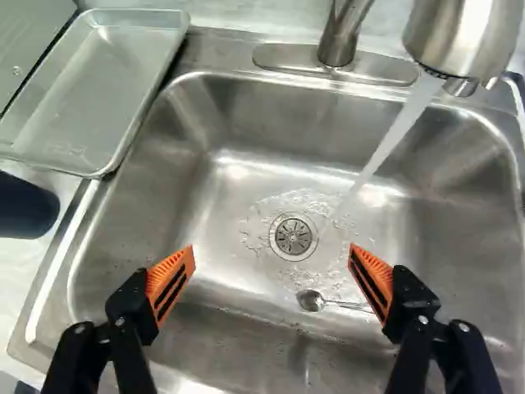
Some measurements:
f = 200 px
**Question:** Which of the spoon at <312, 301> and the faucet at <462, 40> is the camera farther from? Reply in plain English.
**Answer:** Of the spoon at <312, 301> and the faucet at <462, 40>, the one with the larger depth is the spoon.

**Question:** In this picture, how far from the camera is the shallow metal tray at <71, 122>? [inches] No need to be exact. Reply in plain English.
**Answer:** The distance from the camera to the shallow metal tray at <71, 122> is 12 in.

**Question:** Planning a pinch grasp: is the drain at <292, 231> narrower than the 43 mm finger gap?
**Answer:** nope

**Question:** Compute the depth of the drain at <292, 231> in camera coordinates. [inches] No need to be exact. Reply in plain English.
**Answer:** The depth of the drain at <292, 231> is 18 in.

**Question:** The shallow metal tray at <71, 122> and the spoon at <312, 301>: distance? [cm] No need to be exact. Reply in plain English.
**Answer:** The spoon at <312, 301> lies at a distance from the shallow metal tray at <71, 122> of about 54 cm.

